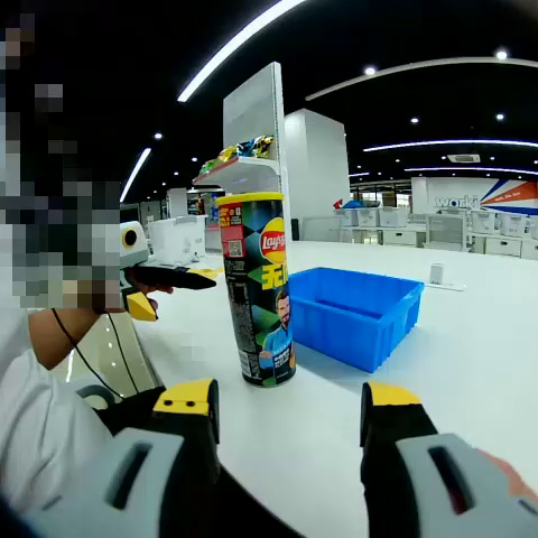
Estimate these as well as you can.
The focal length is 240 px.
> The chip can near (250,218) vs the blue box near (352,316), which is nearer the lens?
the chip can
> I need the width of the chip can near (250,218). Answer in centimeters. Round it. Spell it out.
six centimetres
